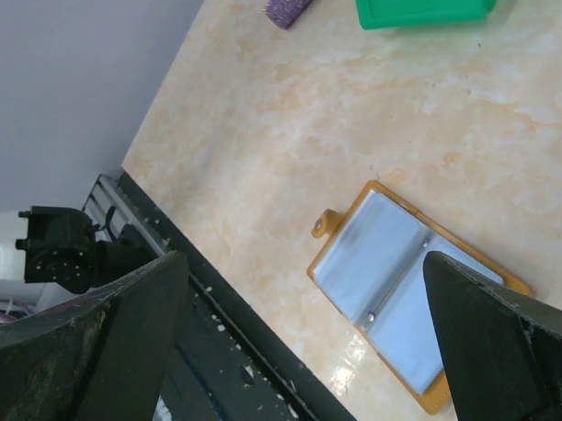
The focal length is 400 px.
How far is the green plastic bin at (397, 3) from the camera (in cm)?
35.4
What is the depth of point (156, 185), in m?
0.609
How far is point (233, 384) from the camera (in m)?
0.384
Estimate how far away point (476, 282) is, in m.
0.107
